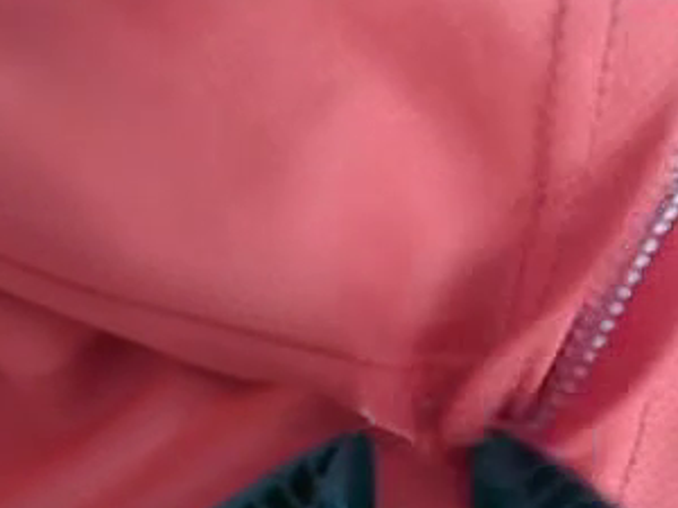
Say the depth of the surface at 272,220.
5.1 inches
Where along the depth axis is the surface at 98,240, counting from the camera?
5.2 inches
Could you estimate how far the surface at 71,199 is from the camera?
5.2 inches
